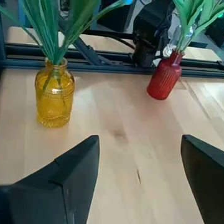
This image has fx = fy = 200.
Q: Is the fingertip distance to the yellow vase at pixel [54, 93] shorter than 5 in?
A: No.
